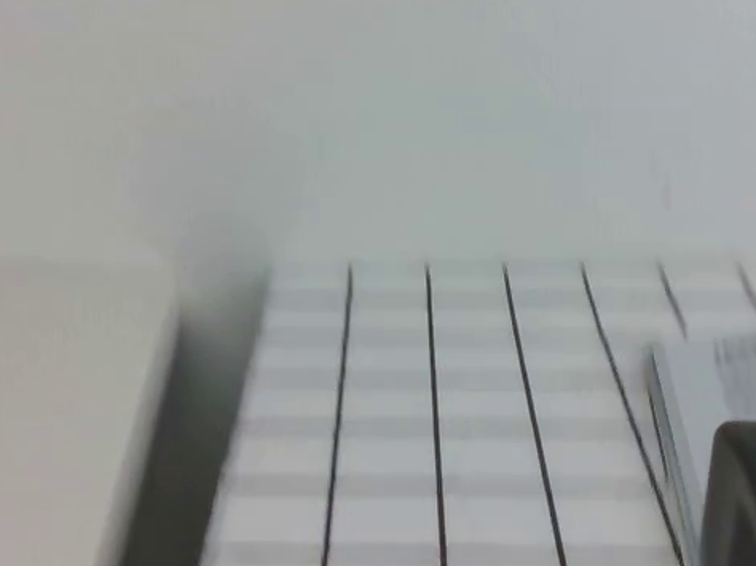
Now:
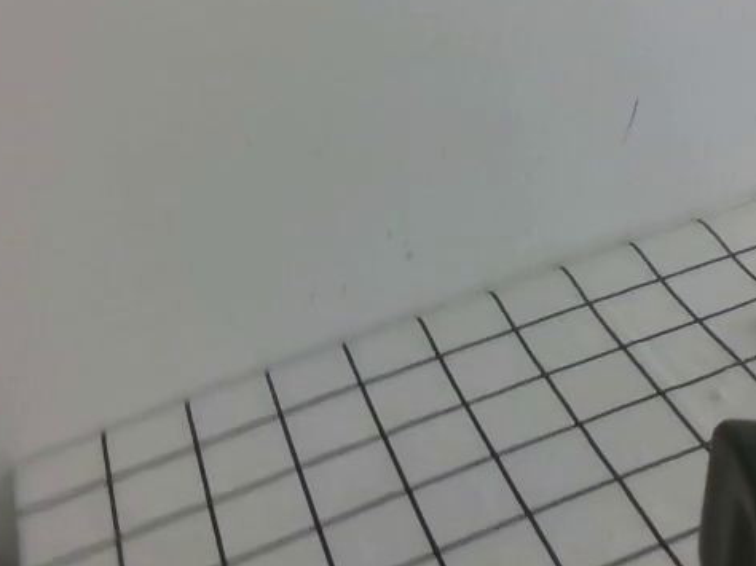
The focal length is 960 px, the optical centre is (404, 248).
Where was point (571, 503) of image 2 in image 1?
out of view
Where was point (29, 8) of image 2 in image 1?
out of view
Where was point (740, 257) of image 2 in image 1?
out of view
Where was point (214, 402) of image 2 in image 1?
[452, 321]
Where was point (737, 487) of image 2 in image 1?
on the gripper
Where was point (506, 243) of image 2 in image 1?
out of view
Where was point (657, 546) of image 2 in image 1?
out of view
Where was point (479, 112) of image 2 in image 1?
out of view
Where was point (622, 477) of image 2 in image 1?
out of view
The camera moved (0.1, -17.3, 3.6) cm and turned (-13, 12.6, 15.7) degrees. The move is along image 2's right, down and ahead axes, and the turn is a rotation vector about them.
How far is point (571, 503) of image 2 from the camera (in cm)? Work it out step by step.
Match in image 1: out of view, so can't triangulate
Estimated depth ≈ 49.2 cm
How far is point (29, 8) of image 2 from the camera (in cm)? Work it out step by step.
Match in image 1: out of view, so can't triangulate
Estimated depth ≈ 39.7 cm
